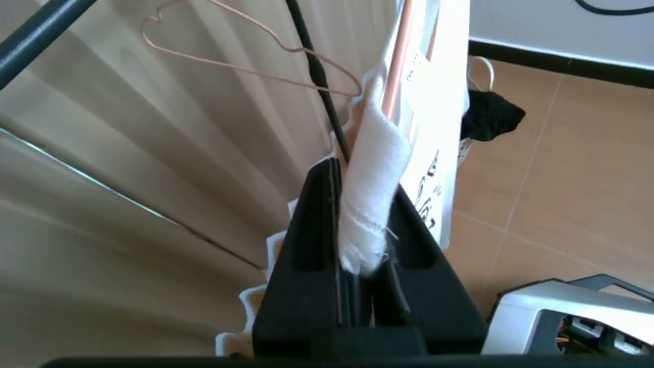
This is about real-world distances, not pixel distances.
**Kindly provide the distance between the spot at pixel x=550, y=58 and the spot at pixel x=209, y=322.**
Around 175.0 centimeters.

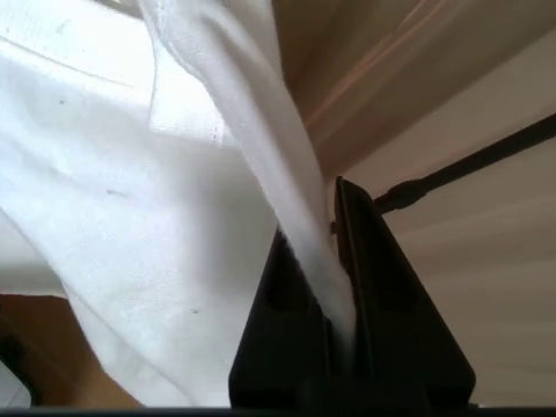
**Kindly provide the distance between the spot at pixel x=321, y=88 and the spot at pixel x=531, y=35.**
Around 46.5 centimeters.

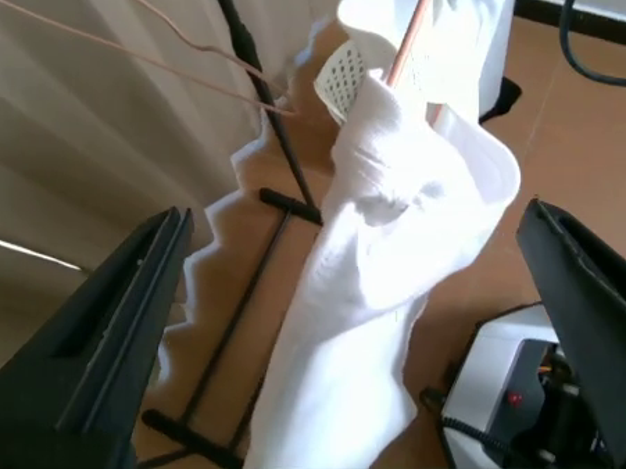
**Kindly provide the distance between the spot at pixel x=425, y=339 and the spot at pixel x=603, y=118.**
Around 87.2 centimeters.

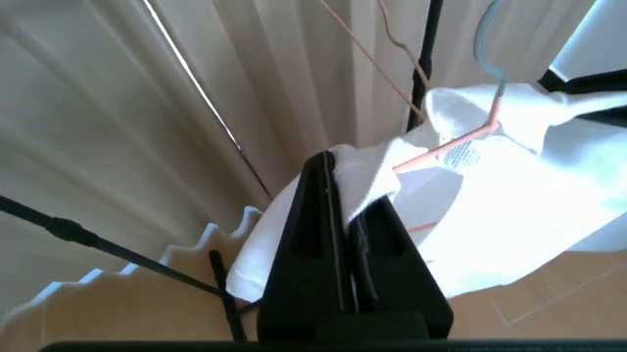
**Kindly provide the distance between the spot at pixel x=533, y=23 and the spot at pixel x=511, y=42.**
Around 8.8 centimeters.

